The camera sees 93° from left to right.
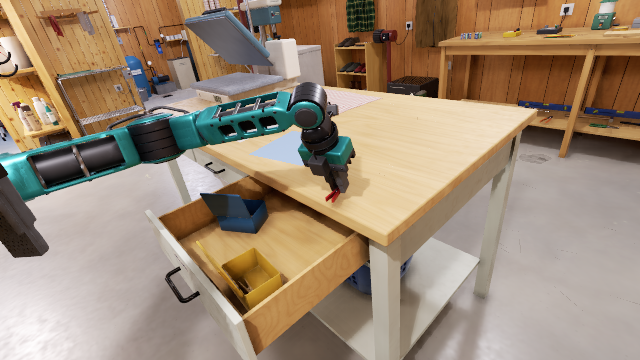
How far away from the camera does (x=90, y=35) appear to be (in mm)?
3888

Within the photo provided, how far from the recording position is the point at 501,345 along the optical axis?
4.046 ft

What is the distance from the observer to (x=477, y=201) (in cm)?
208.9

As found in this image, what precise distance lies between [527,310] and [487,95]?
2583 mm

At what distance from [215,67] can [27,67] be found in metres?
2.369

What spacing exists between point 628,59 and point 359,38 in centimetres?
276.4

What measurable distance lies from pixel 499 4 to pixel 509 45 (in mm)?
769

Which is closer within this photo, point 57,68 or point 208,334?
point 208,334

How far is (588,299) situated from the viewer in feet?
4.470

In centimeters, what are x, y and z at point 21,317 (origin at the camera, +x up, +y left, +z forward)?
(-74.6, 161.8, 166.6)

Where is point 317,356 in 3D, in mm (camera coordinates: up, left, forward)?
(-737, 10, 1283)

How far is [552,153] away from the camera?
254.2cm

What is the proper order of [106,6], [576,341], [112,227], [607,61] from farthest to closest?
[106,6] > [607,61] > [112,227] > [576,341]

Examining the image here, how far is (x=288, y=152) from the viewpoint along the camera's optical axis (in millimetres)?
962

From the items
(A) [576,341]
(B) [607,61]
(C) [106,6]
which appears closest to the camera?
(A) [576,341]

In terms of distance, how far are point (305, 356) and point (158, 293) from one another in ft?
3.069

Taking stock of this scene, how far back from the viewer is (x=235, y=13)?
197.77 inches

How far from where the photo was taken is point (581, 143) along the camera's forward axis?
8.639 ft

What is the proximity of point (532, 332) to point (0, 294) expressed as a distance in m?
2.853

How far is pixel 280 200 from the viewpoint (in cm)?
101.7

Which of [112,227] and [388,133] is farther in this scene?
[112,227]

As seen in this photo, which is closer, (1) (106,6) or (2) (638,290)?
(2) (638,290)

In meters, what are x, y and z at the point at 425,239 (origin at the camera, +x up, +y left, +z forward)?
(-0.153, -0.270, 0.788)
